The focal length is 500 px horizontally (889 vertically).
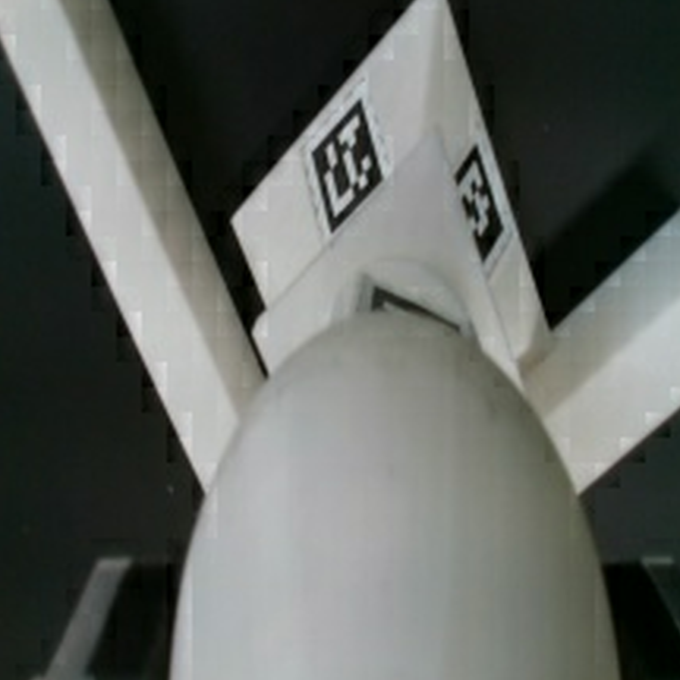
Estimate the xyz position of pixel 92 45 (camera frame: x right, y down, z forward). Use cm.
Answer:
(-8.0, -5.3, 16.2)

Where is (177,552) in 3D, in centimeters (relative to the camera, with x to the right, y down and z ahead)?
(-7.1, 5.2, 22.0)

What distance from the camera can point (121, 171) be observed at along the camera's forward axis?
0.16m

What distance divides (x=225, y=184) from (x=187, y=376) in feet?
0.14

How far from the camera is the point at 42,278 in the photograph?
19.9 cm

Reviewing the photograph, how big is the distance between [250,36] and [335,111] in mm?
35

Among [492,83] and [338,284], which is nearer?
[338,284]

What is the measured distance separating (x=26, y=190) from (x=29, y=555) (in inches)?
3.72

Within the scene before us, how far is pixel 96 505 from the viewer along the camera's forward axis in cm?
21.8

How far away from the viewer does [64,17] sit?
0.501ft

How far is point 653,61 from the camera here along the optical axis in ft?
0.55

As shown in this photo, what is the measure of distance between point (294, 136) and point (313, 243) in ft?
0.10

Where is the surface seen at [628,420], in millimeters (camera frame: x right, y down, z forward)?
(92, 14, 158)

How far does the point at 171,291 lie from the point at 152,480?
69mm

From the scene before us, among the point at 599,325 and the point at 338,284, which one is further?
the point at 599,325

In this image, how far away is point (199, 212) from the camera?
189 millimetres

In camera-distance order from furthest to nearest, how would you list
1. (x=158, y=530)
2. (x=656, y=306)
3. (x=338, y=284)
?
1. (x=158, y=530)
2. (x=656, y=306)
3. (x=338, y=284)

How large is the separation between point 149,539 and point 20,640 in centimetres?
7.4

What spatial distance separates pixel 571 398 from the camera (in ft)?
0.52

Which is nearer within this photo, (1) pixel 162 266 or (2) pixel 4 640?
(1) pixel 162 266

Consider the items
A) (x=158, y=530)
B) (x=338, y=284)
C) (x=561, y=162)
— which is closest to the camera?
(x=338, y=284)

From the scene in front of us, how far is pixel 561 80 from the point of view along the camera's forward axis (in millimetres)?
170

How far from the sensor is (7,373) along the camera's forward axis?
20.8 centimetres
